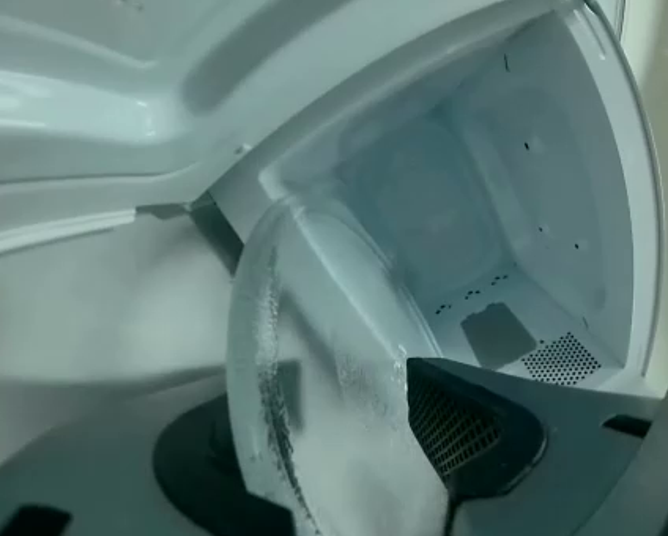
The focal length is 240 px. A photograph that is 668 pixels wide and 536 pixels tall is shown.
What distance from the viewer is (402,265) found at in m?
0.39

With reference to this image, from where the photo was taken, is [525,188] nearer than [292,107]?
No

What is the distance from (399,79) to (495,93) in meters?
0.15

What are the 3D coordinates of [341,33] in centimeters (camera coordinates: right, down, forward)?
(0.1, -6.5, 4.9)

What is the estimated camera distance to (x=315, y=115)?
3.58 inches

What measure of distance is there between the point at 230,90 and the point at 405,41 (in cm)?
6.6

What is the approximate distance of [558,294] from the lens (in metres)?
0.23

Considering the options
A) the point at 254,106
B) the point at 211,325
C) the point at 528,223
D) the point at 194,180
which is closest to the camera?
the point at 254,106

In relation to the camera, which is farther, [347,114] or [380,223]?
[380,223]

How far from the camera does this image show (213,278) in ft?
0.39

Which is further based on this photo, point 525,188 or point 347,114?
point 525,188

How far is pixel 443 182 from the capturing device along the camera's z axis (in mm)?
323

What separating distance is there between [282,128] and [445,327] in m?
0.34

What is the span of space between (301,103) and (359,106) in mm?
30

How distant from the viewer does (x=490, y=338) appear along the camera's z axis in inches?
10.27

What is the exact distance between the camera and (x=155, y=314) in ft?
0.28

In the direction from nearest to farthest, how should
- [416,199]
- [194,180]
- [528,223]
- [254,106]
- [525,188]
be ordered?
[254,106] → [194,180] → [525,188] → [528,223] → [416,199]

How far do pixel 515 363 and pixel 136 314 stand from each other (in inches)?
12.33

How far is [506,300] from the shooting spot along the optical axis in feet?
0.96

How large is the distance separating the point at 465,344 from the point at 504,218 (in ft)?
0.62

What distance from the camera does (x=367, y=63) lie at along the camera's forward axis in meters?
0.07

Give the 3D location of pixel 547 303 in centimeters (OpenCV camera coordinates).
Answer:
(26.8, 5.1, 23.8)

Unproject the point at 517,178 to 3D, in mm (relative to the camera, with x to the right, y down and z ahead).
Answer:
(218, -103, 225)
